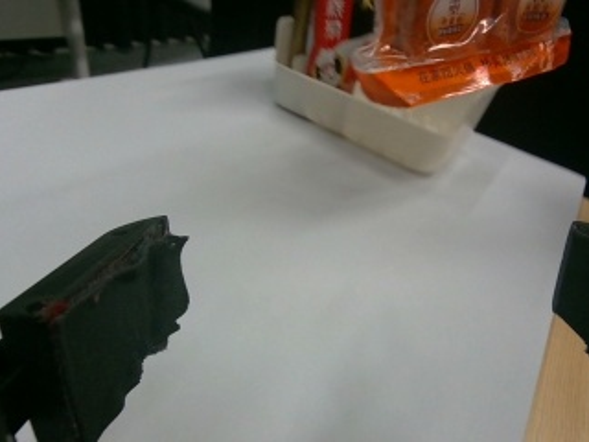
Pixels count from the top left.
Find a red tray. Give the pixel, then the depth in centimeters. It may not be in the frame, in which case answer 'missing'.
missing

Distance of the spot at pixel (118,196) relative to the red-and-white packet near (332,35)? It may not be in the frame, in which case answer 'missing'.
About 26.8 centimeters

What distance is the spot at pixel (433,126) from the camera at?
About 48.2 centimeters

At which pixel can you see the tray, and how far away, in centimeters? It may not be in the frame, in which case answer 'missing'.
(370,115), 39.8 centimeters

